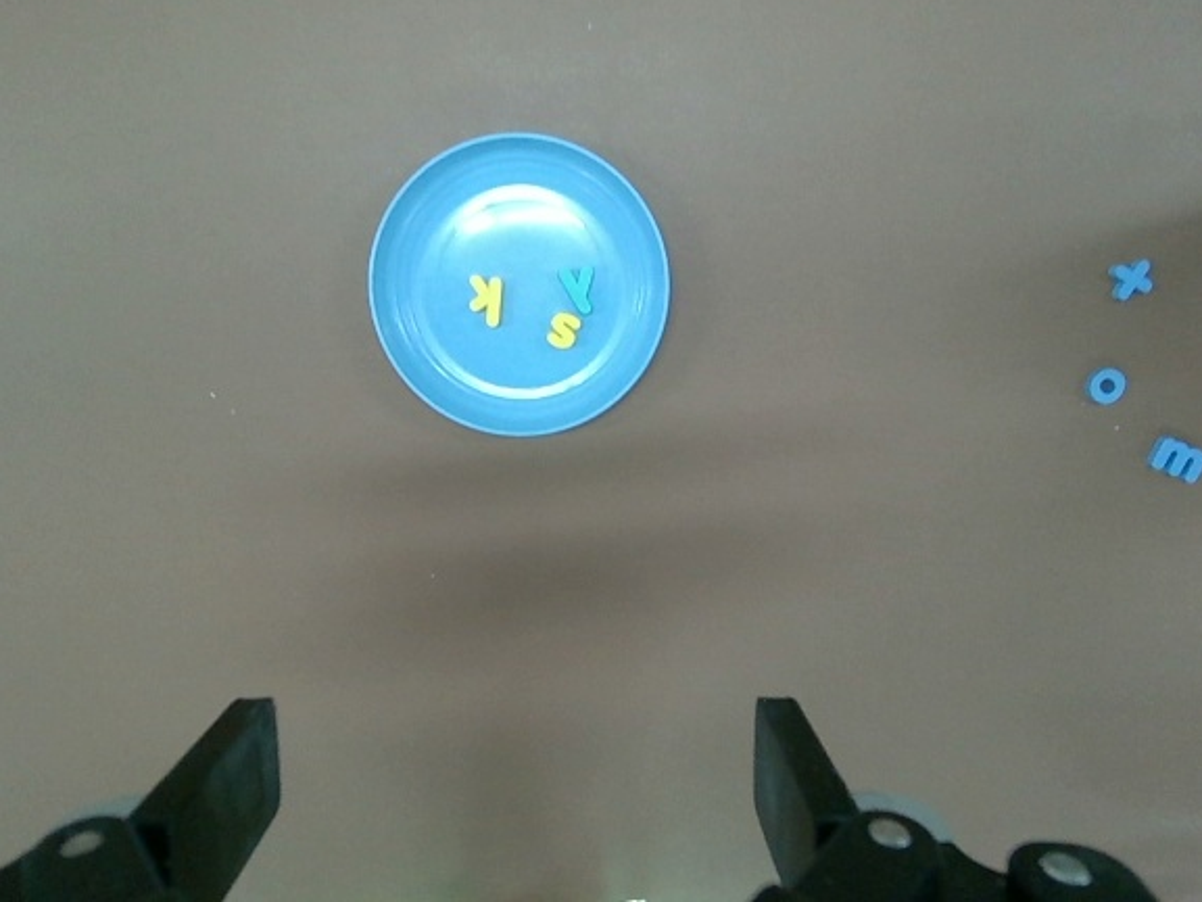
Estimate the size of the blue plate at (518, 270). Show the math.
True span ≈ 19.6 cm
Edge pixels: (519, 134), (519, 435)
Span in pixels = 435 − 134 = 301 px
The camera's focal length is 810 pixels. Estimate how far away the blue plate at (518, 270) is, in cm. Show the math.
Distance = focal length × true span ÷ span in pixels = 810 × 19.6 ÷ 301 = 52.7 cm
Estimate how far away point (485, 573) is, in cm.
59.3
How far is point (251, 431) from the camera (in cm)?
57.2
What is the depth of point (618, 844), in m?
0.634
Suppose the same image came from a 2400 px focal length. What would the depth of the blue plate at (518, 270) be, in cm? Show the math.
Distance = focal length × true span ÷ span in pixels = 2400 × 19.6 ÷ 301 = 156.3 cm
